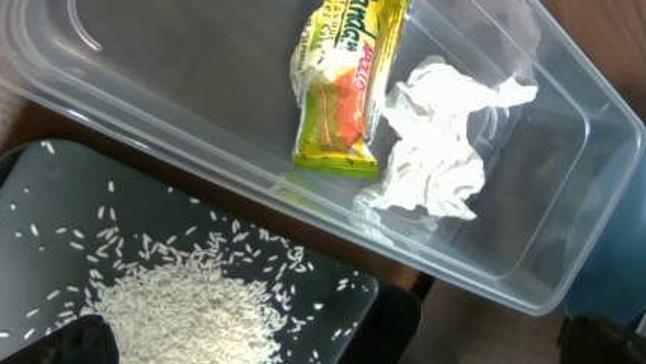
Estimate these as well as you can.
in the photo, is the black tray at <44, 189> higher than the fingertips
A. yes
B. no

A.

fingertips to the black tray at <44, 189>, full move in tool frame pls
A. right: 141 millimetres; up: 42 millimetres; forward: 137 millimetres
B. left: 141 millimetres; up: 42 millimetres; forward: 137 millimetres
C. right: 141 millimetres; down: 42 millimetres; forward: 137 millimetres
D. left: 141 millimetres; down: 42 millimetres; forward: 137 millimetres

D.

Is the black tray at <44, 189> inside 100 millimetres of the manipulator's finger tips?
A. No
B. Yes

A.

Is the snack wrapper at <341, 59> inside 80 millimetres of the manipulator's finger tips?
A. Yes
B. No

B.

